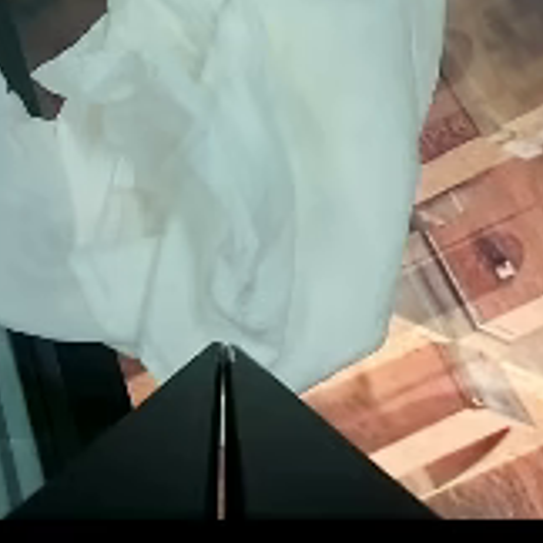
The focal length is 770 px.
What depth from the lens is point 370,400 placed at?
1.384 ft

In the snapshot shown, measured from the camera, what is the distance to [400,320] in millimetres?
440

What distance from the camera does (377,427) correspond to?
16.32 inches

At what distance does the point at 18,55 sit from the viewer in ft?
1.987

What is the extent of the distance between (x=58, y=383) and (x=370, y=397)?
191 millimetres

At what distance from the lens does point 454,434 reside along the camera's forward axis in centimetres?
40.5

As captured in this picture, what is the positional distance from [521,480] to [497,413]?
0.035m

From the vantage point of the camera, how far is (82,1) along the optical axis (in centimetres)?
61.9

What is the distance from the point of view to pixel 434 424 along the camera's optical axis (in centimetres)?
41.0

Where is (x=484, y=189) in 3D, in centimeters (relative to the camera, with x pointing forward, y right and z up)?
(46.8, 12.6, 4.9)

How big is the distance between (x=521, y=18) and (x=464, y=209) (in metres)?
0.151

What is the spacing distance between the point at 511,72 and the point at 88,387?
33.2cm

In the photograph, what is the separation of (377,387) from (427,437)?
0.037 metres

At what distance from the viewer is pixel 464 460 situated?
39.8 cm

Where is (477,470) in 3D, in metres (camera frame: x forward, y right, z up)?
(0.395, 0.103, -0.101)

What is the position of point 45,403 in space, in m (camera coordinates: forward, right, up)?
(0.464, -0.139, -0.082)

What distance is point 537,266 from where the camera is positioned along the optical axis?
43.8 centimetres

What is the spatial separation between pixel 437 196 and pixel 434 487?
174 mm
